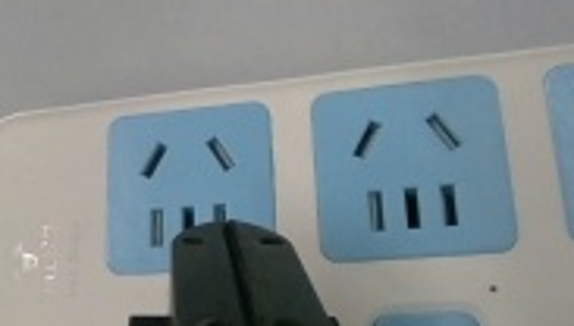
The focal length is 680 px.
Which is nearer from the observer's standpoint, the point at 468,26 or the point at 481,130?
the point at 481,130

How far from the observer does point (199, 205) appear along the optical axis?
0.14 m

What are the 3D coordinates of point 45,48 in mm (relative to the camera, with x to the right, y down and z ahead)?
(-68, -33, 187)

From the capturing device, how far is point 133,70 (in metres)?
0.18

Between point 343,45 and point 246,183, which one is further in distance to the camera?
point 343,45

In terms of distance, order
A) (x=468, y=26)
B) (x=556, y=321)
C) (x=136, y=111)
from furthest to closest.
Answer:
(x=468, y=26) > (x=136, y=111) > (x=556, y=321)

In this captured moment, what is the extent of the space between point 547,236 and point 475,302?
0.055ft

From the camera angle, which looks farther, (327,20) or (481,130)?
(327,20)

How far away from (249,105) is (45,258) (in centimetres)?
5.2

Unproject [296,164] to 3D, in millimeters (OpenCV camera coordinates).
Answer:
(1, 0, 136)

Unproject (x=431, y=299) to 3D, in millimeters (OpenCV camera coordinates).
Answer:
(25, 24, 125)

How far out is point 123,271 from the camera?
0.13 m

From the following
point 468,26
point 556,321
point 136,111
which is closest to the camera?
point 556,321

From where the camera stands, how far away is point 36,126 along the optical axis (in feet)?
0.47

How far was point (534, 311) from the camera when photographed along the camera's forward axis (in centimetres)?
12.4

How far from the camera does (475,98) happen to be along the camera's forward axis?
13.7cm

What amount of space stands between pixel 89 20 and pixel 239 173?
8.1 cm

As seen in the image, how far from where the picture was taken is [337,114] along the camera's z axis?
0.455ft

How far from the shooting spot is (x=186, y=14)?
0.608 ft

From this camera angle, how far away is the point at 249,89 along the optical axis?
0.468 feet

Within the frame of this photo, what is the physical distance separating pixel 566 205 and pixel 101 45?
0.12m

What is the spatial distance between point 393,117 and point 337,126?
11 millimetres

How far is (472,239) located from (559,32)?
0.07 metres
